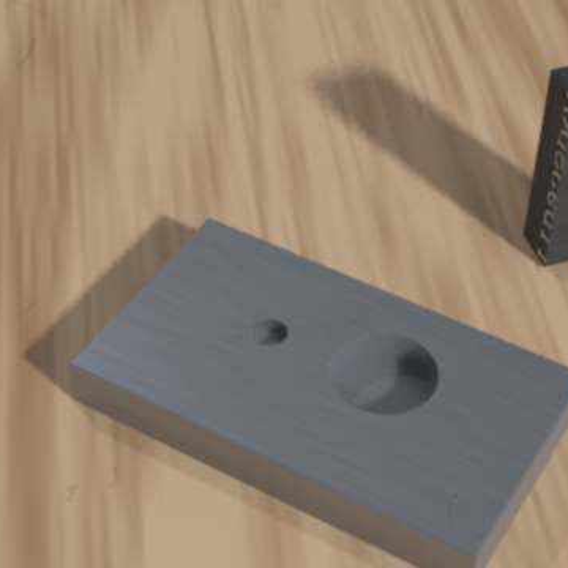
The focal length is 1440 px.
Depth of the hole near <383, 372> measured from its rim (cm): 0.8 cm
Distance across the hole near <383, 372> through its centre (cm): 2.5 cm
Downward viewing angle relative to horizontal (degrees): 44°
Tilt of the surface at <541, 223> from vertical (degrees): 0°
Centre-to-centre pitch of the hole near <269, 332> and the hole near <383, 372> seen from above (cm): 2.9 cm
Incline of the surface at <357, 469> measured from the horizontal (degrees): 0°
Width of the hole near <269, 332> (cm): 0.9 cm
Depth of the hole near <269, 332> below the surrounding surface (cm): 0.4 cm
